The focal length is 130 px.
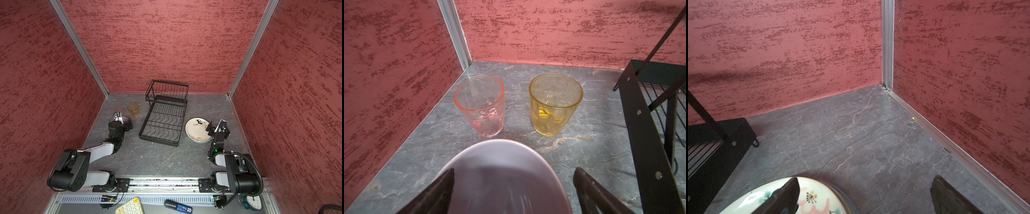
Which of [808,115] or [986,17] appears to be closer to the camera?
[986,17]

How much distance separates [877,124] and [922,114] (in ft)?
0.561

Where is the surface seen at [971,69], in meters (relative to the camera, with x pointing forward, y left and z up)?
(0.252, -0.214, 0.067)

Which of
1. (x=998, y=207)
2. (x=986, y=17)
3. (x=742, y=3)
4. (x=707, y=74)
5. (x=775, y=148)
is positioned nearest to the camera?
(x=998, y=207)

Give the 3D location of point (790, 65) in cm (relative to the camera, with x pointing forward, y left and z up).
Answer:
(43.9, 21.8, 12.4)

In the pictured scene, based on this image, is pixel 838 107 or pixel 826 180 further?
pixel 838 107

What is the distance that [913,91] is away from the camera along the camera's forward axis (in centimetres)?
43.5

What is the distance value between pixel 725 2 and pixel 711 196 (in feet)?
1.282

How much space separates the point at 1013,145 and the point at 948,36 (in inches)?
8.64

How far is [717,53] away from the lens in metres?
0.372

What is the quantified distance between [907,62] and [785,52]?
0.379 metres

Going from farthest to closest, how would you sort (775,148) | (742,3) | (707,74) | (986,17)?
1. (707,74)
2. (742,3)
3. (775,148)
4. (986,17)

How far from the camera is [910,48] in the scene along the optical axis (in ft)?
1.327

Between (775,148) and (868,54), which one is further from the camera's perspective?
(868,54)

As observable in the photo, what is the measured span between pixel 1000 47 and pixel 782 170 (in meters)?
0.427

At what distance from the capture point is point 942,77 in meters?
0.320

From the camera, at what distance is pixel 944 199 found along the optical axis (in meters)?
0.075

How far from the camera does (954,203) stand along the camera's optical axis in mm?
68

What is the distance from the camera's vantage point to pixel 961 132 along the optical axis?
0.994 feet

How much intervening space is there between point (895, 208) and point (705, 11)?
557mm

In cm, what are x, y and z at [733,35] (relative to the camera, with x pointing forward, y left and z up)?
(36.5, 32.7, 17.5)

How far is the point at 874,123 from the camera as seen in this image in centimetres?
34.7

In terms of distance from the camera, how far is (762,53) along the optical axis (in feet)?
1.319
